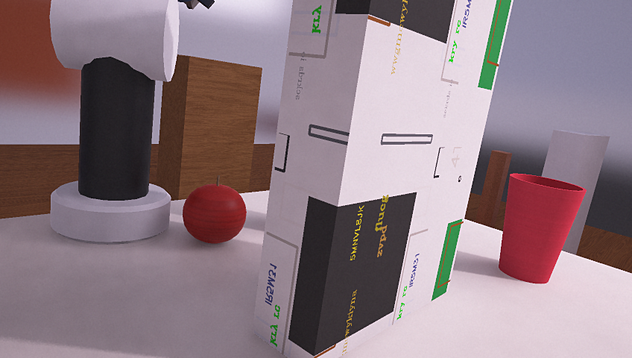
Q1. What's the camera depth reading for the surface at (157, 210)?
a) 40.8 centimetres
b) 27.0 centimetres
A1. a) 40.8 centimetres

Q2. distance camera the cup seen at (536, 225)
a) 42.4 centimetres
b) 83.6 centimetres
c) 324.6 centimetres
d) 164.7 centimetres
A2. a) 42.4 centimetres

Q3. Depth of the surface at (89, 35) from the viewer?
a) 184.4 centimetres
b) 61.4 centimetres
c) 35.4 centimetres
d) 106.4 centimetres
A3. c) 35.4 centimetres

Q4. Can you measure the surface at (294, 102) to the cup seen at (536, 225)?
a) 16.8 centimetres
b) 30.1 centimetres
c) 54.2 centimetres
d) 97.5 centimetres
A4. b) 30.1 centimetres

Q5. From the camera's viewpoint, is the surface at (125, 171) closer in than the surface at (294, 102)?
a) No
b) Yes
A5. a) No

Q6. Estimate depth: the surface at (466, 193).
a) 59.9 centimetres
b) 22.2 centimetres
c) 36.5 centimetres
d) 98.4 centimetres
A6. c) 36.5 centimetres

